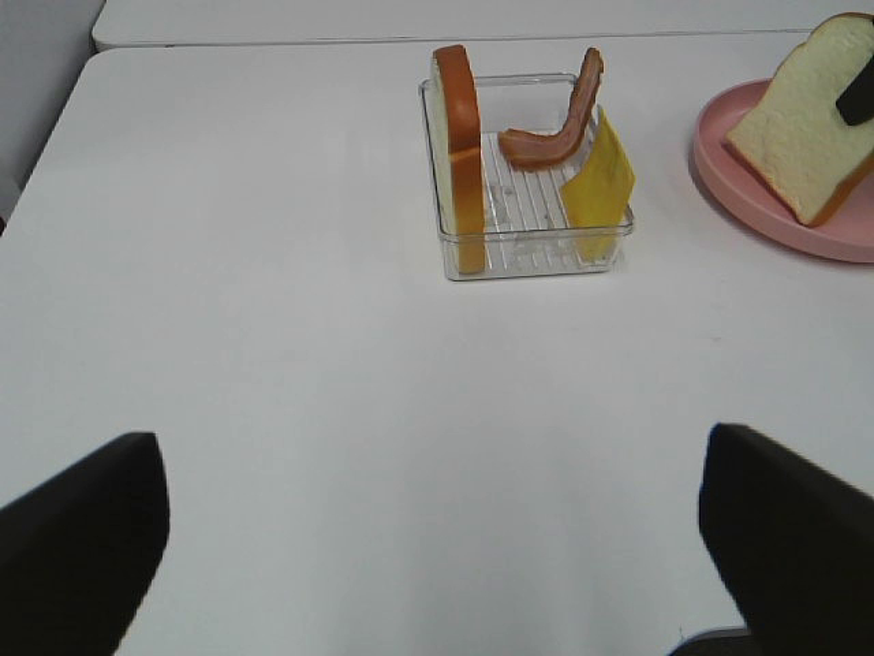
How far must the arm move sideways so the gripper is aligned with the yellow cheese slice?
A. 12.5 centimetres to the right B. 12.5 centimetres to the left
A
